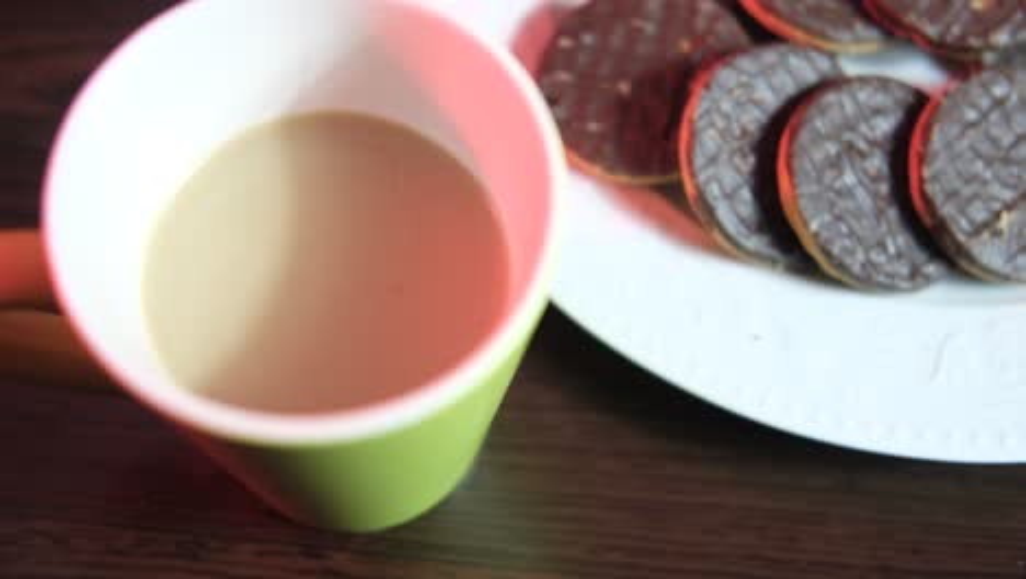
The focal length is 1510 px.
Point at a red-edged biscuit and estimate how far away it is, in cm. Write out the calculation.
Position in the image: (746, 148)
Edges: (735, 253), (759, 47)
Size in the image = sqrt((759 - 735)**2 + (253 - 47)**2) = 207 px
Actual size ~ 5.0 cm
Distance = focal length * actual size / size in the image = 1510 * 5.0 / 207 = 36.5 cm
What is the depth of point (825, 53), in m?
0.380
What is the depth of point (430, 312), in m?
0.302
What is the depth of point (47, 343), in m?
0.291
